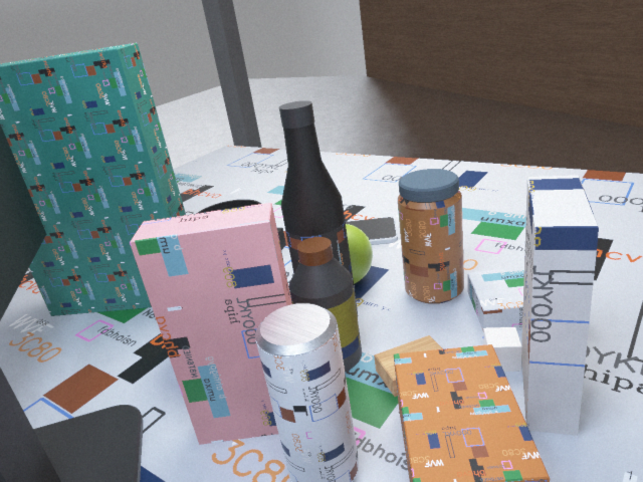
**Distance, the jar located at (x=431, y=235) to the point at (x=139, y=438)?
a: 0.198 meters
b: 0.323 meters
c: 0.528 meters
d: 0.862 meters**
b

**i need the depth for the jar located at (x=431, y=235)
a: 0.338 meters
b: 0.518 meters**
b

**Please give distance of the box located at (x=557, y=300) from the point at (x=341, y=381).
a: 0.076 meters
b: 0.577 meters
c: 0.150 meters
d: 0.294 meters**
c

**Can you tell if the box located at (x=557, y=300) is more than 0.2 meters away from the camera?
a: No
b: Yes**
b

**What is the direct line distance between the point at (x=255, y=369) and the point at (x=465, y=229)?
a: 0.594 meters
b: 0.860 meters
c: 0.283 meters
d: 0.410 meters**
d

